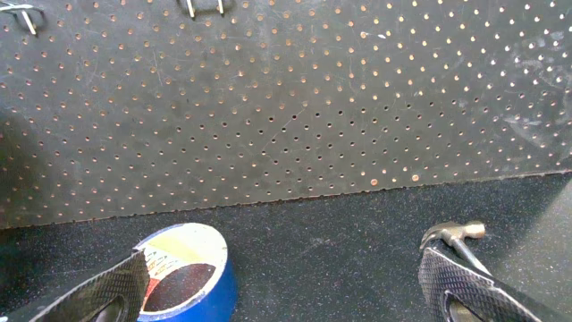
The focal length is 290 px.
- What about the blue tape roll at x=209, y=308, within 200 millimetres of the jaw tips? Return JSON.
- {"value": true}
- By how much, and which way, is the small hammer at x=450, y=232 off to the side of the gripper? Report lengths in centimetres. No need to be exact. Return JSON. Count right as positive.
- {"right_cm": 15}
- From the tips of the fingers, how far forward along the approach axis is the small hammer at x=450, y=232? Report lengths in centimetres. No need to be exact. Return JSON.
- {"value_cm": 14}
